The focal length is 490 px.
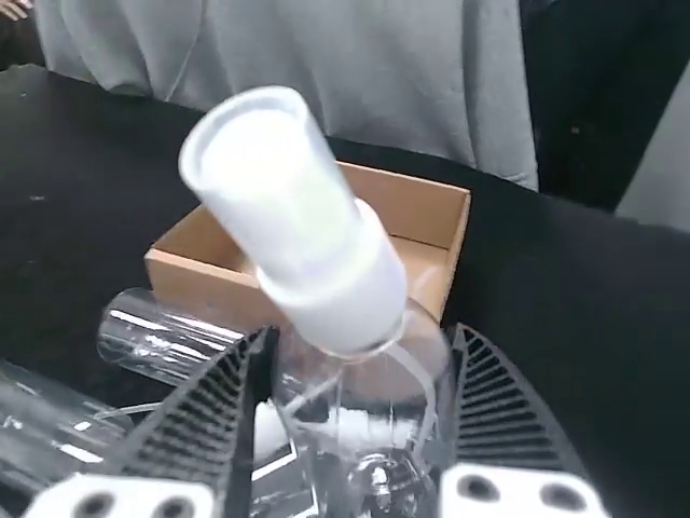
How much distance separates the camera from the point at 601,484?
218 mm

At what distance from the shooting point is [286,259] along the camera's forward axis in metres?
0.08

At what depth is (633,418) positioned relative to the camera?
0.803 ft

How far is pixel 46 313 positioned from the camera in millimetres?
292

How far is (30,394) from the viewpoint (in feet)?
0.79

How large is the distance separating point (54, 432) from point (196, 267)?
0.10m

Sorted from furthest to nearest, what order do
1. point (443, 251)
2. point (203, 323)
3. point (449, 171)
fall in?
point (449, 171), point (443, 251), point (203, 323)

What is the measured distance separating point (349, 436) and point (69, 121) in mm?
512

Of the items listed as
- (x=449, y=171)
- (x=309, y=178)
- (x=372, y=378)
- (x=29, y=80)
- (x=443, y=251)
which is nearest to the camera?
(x=309, y=178)

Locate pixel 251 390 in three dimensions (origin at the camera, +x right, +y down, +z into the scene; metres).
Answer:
(-0.019, 0.030, 0.107)

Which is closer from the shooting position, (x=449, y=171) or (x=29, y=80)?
(x=449, y=171)

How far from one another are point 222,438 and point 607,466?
207 mm

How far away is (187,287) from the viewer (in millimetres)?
270

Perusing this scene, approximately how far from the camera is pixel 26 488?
206 mm

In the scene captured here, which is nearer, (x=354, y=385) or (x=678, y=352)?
(x=354, y=385)

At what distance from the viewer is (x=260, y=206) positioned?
7.4 cm

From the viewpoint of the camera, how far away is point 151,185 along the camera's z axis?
1.342ft

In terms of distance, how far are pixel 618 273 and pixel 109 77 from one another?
519 millimetres

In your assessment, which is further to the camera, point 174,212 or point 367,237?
point 174,212

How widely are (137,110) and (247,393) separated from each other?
1.638 feet

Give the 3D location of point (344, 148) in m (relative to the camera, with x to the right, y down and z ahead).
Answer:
(0.005, -0.101, 0.476)

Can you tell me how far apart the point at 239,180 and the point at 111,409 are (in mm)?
212

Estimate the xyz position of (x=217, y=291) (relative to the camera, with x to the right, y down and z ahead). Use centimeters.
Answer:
(-6.6, 2.2, 26.6)
